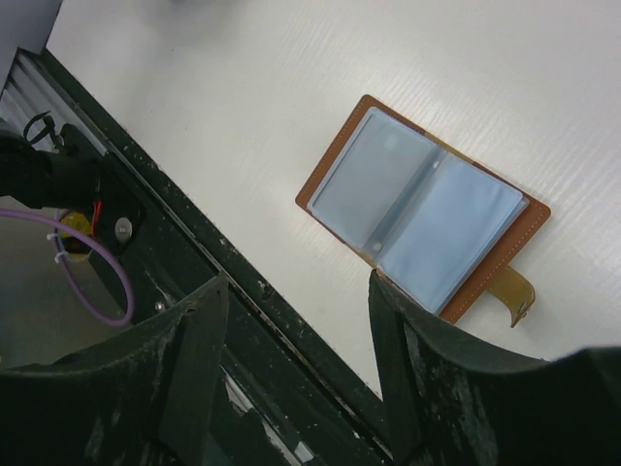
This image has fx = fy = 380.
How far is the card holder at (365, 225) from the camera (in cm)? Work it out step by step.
True size ≈ 15.5 cm
Opposite edges: (327, 151), (504, 269)
Apparent size = sqrt((504 - 327)^2 + (269 - 151)^2) = 213 px
Depth = focal length * true size / apparent size = 380 * 15.5 / 213 = 27.7 cm
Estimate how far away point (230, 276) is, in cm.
36.7
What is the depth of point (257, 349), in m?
0.35
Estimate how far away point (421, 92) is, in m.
0.28
